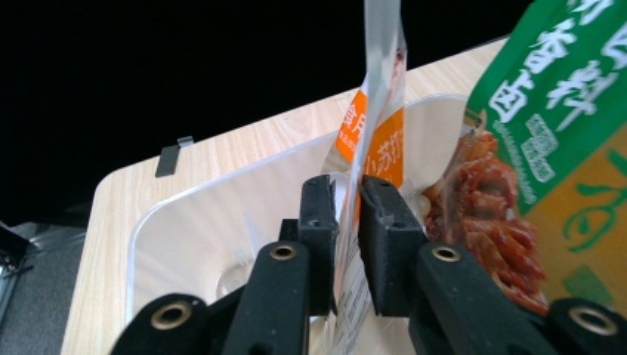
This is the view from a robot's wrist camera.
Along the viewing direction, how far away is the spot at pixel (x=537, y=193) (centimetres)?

approximately 13.8 centimetres

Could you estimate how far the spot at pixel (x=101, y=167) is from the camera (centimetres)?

approximately 93.4 centimetres

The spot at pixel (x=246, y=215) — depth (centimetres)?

approximately 23.8 centimetres

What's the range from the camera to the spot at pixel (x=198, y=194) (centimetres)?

approximately 21.2 centimetres

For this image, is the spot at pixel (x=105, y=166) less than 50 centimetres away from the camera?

no

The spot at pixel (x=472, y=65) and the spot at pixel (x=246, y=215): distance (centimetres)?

approximately 31.4 centimetres

